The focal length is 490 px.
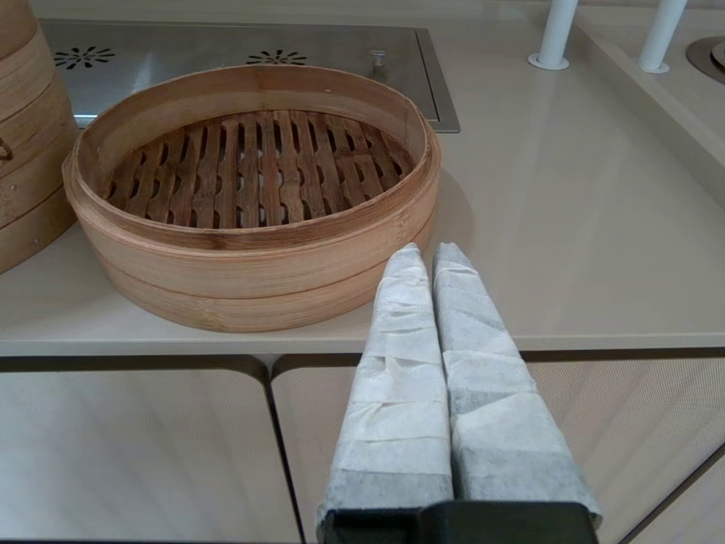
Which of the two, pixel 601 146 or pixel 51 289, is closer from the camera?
pixel 51 289

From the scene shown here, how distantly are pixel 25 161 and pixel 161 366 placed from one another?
0.18 meters

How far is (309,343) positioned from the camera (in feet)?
1.03

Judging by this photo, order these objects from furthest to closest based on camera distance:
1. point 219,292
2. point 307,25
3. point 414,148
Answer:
1. point 307,25
2. point 414,148
3. point 219,292

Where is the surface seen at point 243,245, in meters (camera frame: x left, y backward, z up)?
(0.066, -0.275, 0.014)

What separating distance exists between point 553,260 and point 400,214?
153mm

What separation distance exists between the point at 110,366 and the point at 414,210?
0.744 ft

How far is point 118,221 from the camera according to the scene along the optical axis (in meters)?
0.29

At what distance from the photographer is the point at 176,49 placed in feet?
2.34

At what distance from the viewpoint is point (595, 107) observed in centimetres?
58.3

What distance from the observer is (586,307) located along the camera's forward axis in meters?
0.35

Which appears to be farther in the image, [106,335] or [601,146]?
[601,146]

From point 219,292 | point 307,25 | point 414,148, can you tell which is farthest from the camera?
point 307,25

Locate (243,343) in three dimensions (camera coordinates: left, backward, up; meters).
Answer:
(0.074, -0.308, -0.045)

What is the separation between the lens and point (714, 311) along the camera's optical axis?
348 millimetres

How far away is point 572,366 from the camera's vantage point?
1.141 feet

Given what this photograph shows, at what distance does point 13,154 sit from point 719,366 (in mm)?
535

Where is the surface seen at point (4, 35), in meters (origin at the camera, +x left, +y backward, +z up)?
(0.234, -0.330, 0.155)

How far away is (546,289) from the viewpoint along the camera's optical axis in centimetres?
36.4

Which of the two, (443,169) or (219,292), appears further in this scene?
(443,169)

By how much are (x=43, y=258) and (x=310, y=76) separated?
27.6 cm

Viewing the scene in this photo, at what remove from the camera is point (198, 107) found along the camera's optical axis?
47.1 cm

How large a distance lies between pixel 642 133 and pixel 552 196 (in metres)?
0.18
